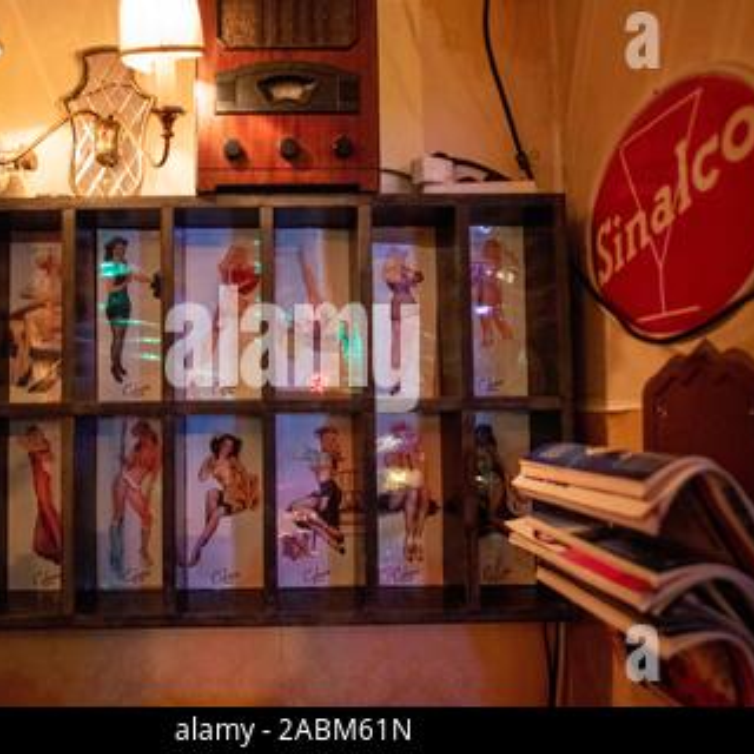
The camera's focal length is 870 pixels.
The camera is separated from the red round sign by 3 feet.
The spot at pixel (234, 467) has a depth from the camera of 4 feet.
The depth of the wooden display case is 4 feet.
